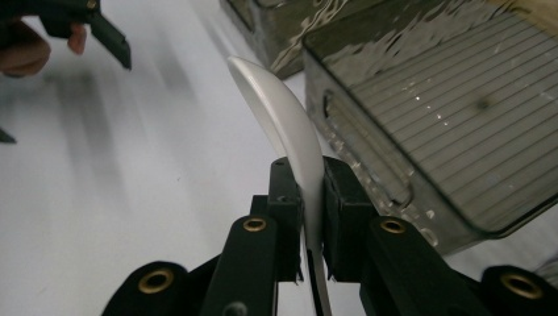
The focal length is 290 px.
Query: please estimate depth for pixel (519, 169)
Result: 21 cm
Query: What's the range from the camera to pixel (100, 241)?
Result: 21 cm
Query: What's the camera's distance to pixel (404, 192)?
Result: 16 cm
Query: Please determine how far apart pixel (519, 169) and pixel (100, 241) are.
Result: 31 cm
